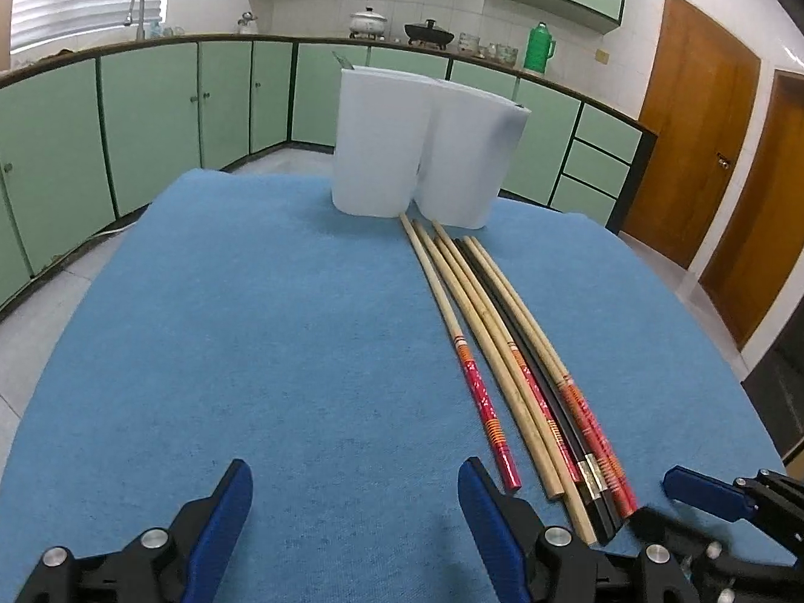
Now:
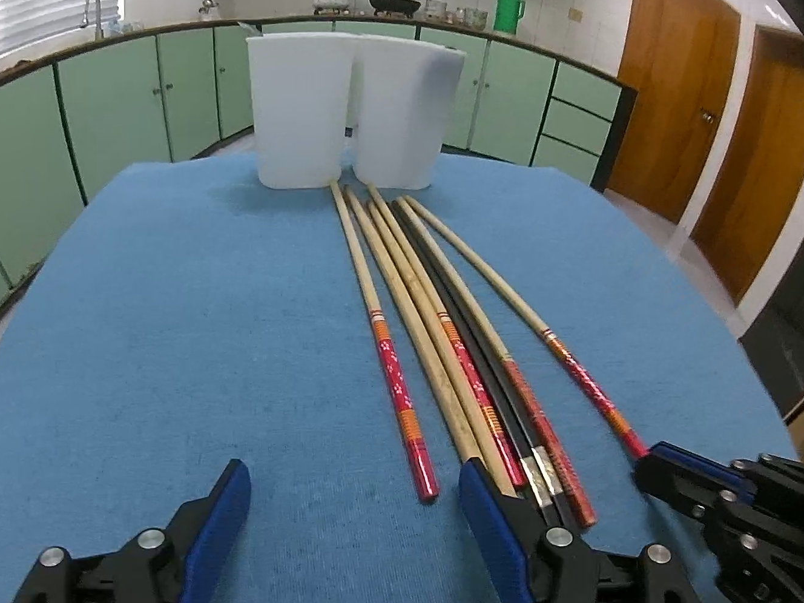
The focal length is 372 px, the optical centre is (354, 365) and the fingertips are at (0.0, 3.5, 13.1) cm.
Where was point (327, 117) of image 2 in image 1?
[404, 155]
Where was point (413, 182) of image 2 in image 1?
[472, 222]
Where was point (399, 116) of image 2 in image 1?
[468, 161]
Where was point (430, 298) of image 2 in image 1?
[500, 329]
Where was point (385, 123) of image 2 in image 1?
[454, 166]
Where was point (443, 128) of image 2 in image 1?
[503, 175]
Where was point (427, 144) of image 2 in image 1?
[488, 188]
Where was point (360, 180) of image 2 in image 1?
[424, 216]
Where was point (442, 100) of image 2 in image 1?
[507, 151]
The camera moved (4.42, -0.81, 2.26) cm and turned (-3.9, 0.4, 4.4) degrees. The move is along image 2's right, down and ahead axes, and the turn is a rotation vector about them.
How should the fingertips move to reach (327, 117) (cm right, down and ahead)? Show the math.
Match in image 1: (404, 155)
Lens distortion: too large to triangulate
Estimated depth ≈ 21.5 cm
Right of the camera ≈ -1.8 cm
Down from the camera ≈ -17.1 cm
Offset = (right, down, depth) − fingertips = (-1.8, -17.1, 21.5) − (0.0, 3.5, 13.1) = (-1.8, -20.6, 8.4) cm
Between the fingers? no
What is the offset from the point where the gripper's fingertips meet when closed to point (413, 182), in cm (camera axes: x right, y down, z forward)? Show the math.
Match in image 1: (472, 222)
Lens distortion: too large to triangulate
Estimated depth ≈ 27.1 cm
Right of the camera ≈ 4.8 cm
Down from the camera ≈ -14.7 cm
Offset = (right, down, depth) − fingertips = (4.8, -14.7, 27.1) − (0.0, 3.5, 13.1) = (4.8, -18.2, 14.0) cm
Between the fingers? no
